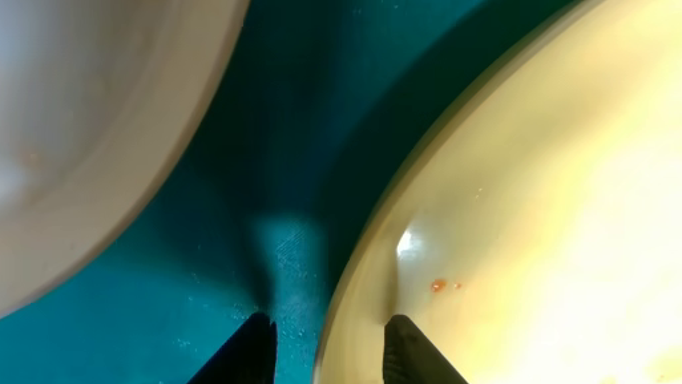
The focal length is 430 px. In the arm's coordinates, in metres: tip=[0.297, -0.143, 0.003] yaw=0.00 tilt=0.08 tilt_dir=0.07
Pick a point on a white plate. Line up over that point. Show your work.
White plate: at (69, 35)
Going straight down, the gripper lands at: (326, 327)
Error right in the picture ≈ -0.041 m
Error up in the picture ≈ 0.062 m
Picture right, in the arm's axes = (cos(yaw), sin(yaw)) = (cos(0.00), sin(0.00)) = (1.000, 0.000)
Picture up, in the arm's axes = (-sin(yaw), cos(yaw)) = (0.000, 1.000)
Move = error right · picture right + error up · picture up = -0.041 · (1.000, 0.000) + 0.062 · (0.000, 1.000) = (-0.041, 0.062) m
Target = tip + move = (0.297, -0.143) + (-0.041, 0.062) = (0.256, -0.081) m
Length of the move = √((-0.041)² + 0.062²) = 0.074 m
Lined up before moving (within 0.02 m)? 0.074 ≥ 0.02, so no
